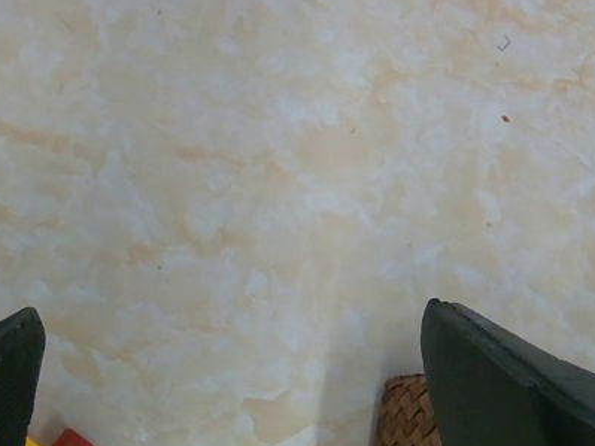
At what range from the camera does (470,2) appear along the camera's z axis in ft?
1.69

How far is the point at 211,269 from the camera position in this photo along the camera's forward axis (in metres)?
0.39

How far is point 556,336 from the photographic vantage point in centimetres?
44.8

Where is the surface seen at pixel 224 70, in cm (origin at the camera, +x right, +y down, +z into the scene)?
(-5.0, -10.2, 43.2)

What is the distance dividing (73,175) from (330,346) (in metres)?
0.19

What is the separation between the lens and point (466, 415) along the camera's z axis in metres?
0.13

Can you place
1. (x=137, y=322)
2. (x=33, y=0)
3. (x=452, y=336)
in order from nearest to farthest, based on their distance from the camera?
(x=452, y=336), (x=137, y=322), (x=33, y=0)

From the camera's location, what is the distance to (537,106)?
503 millimetres

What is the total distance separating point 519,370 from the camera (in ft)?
0.35

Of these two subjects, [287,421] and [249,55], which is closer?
[287,421]

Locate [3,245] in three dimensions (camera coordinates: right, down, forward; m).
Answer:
(-0.168, 0.013, 0.355)

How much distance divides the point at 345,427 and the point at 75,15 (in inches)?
12.23

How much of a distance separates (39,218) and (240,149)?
5.23 inches

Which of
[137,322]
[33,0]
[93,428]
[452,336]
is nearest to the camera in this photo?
[452,336]

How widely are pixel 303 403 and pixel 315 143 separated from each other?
0.17 metres

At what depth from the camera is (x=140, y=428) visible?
0.35 metres

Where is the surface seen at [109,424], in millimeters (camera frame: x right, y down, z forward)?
(-104, 111, 345)

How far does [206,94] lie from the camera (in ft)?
1.38

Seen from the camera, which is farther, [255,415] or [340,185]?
[340,185]

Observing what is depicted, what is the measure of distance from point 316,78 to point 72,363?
248 millimetres

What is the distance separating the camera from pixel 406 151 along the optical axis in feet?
1.50

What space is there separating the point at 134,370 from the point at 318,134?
0.20 m

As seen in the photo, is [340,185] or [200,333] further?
[340,185]
